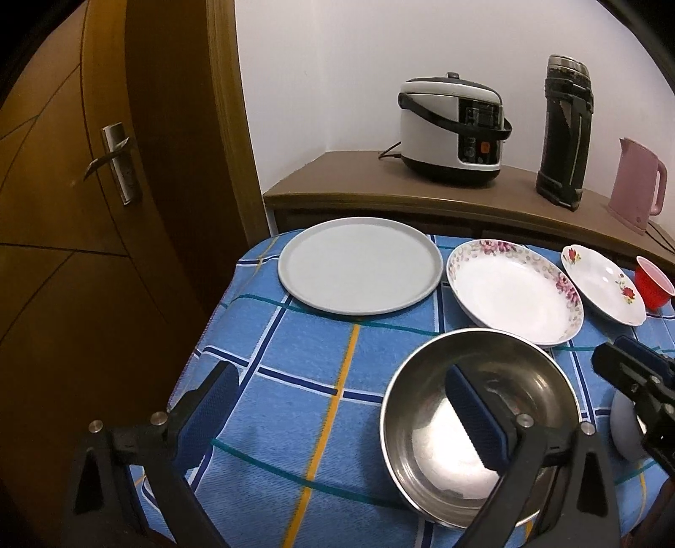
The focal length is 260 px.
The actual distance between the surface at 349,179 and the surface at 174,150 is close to 0.323 m.
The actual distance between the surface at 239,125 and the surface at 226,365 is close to 0.368 m.
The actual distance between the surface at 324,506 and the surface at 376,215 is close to 0.394 m.
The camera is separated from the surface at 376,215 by 0.411 m.
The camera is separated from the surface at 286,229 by 0.476 m.
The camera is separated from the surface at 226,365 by 0.098 m.
